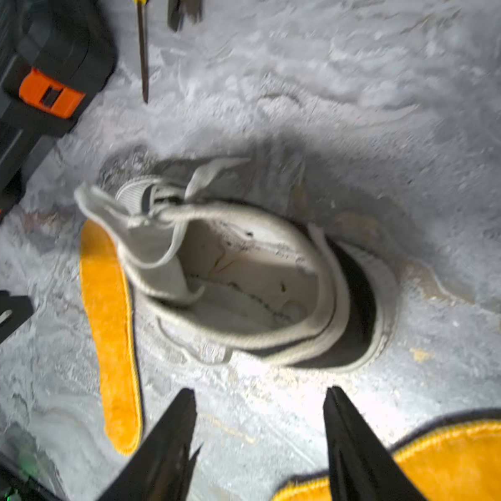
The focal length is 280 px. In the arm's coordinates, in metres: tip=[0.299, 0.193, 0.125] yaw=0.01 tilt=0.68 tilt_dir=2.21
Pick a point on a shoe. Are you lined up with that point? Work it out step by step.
Shoe: pixel (242, 280)
Going straight down, the gripper lands at: (304, 363)
Gap right in the picture ≈ -0.066 m
Gap up in the picture ≈ 0.034 m
Picture right, in the arm's axes = (cos(yaw), sin(yaw)) = (cos(0.01), sin(0.01)) = (1.000, 0.010)
Picture up, in the arm's axes = (-sin(yaw), cos(yaw)) = (-0.010, 1.000)
Move = gap right · picture right + gap up · picture up = -0.066 · (1.000, 0.010) + 0.034 · (-0.010, 1.000) = (-0.066, 0.033) m
New position = tip + move = (0.299, 0.193) + (-0.066, 0.033) = (0.233, 0.226) m
Length of the move = √((-0.066)² + 0.033²) = 0.074 m
Lined up (within 0.02 m)? 0.074 ≥ 0.02, so no
